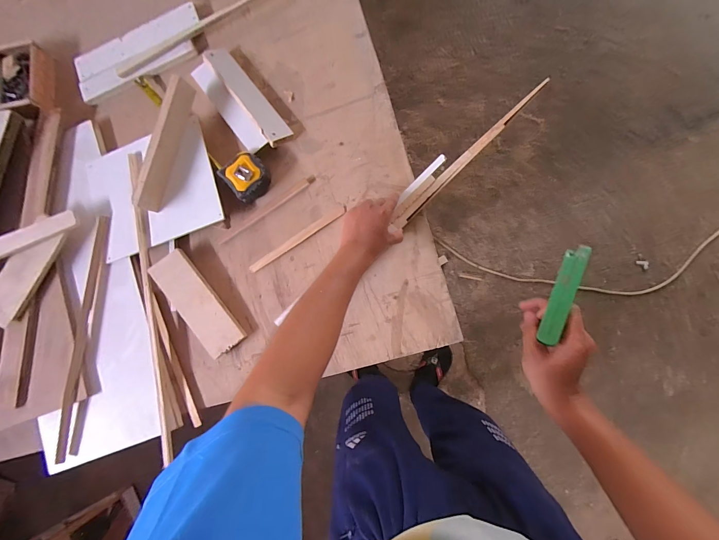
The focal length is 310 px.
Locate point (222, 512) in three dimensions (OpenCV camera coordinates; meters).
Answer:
(-0.091, 0.161, 0.208)

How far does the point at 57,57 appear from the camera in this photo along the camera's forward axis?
67.9 cm

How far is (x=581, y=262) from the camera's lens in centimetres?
35.4

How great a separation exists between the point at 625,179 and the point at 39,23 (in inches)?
72.43

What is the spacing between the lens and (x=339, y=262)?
0.448 m

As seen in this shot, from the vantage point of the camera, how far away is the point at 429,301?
0.560m

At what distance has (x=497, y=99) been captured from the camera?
4.503 feet

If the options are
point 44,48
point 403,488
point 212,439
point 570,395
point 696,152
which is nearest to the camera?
point 212,439

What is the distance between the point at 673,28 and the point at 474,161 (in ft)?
2.860

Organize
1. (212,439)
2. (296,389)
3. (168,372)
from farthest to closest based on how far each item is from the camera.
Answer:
(168,372)
(296,389)
(212,439)

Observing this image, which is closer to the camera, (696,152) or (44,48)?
(44,48)

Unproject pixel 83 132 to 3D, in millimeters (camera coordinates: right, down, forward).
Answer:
(-598, -299, 679)

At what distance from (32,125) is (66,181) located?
14.6cm

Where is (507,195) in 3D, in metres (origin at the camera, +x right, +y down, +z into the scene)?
(0.596, -0.303, 1.264)

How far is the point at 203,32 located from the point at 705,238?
1.711 meters

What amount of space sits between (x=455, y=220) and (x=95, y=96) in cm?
114.7

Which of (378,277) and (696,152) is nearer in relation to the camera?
(378,277)

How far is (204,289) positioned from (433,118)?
1137 mm

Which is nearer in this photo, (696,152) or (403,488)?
(403,488)

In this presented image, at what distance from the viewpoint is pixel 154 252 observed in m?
0.621

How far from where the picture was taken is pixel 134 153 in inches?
24.95

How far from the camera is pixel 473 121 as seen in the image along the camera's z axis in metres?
1.330

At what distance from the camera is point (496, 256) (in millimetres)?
1259
